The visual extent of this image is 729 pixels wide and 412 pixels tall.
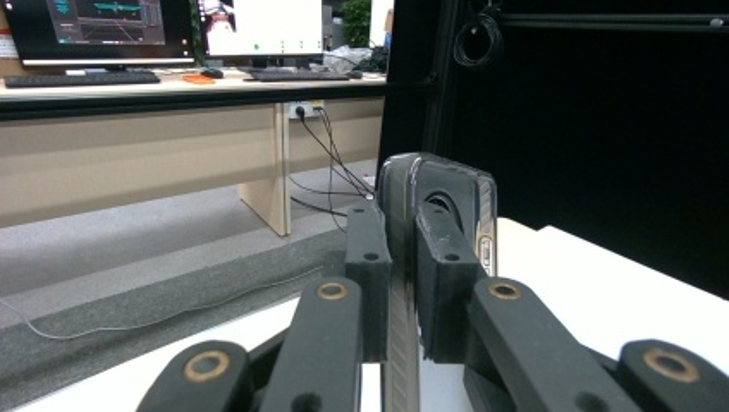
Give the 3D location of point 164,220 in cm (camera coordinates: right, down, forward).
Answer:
(-106.3, 7.9, 198.6)

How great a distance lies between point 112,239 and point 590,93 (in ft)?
6.834

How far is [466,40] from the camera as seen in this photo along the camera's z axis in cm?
131.7

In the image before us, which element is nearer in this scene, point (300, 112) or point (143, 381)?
point (143, 381)

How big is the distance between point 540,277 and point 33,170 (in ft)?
4.977

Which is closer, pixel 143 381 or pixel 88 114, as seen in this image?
pixel 143 381

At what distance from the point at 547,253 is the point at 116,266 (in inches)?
67.39

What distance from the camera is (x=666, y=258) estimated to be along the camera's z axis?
3.397ft

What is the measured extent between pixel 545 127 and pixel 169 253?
1.646 m

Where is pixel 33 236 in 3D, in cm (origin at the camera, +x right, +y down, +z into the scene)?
(-159.1, 14.6, 178.5)

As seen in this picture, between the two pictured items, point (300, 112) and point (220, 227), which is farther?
point (220, 227)

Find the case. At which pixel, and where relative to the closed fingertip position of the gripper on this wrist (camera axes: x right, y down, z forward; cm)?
(465, 186), offset (2.6, -1.4, 2.3)

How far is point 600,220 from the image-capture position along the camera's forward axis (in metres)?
1.151

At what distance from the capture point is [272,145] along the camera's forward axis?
1.651 m

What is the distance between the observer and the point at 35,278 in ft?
4.923

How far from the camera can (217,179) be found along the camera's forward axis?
1572 millimetres

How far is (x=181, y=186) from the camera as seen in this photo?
4.911ft

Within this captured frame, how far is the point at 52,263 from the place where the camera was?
159.9 cm
